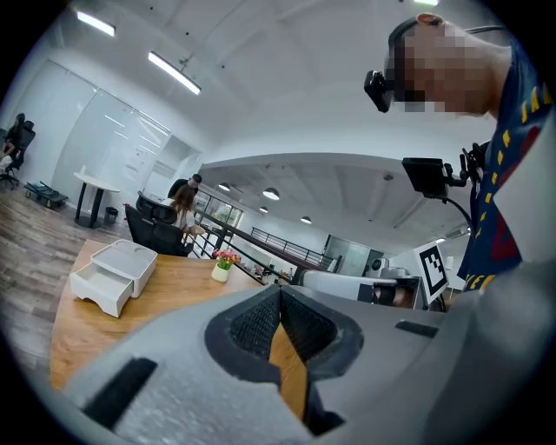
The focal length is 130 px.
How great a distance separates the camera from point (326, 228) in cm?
616.5

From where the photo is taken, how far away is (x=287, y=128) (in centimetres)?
178.3

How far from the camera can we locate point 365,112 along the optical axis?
1.185 meters

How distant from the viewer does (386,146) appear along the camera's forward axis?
3.226 ft

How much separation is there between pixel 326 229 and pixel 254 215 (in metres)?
4.008

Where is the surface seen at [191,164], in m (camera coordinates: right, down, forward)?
(-2.261, -1.502, 2.907)

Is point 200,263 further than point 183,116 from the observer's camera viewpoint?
No

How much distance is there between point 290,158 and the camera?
5.470 ft

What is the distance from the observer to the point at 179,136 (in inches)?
89.56

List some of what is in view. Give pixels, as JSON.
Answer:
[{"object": "container", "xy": [117, 271]}]

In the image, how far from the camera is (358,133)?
1.176 metres

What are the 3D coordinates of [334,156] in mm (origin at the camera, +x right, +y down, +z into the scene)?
(621, -722, 1299)

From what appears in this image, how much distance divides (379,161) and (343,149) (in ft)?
1.267

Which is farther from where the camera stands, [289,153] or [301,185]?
[301,185]

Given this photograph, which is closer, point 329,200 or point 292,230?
point 329,200

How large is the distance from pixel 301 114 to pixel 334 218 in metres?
5.194

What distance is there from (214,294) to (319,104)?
8.598 feet

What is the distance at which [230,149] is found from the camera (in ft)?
8.212
